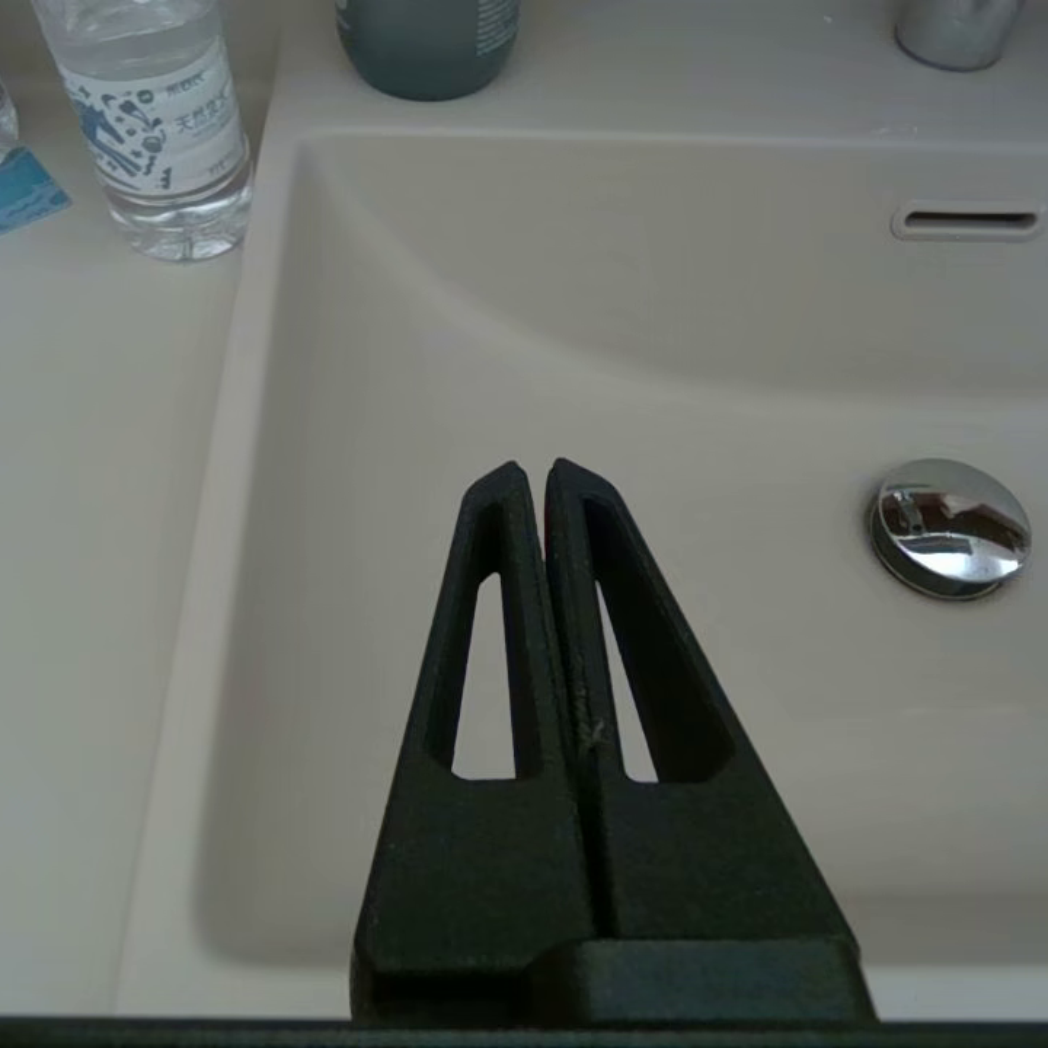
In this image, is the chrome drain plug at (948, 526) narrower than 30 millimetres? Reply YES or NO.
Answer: NO
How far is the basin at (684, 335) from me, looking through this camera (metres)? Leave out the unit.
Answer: 0.449
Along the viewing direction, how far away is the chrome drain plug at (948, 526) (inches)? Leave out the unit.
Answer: 16.5
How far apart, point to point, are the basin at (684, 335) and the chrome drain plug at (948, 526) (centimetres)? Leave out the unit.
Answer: 14.7
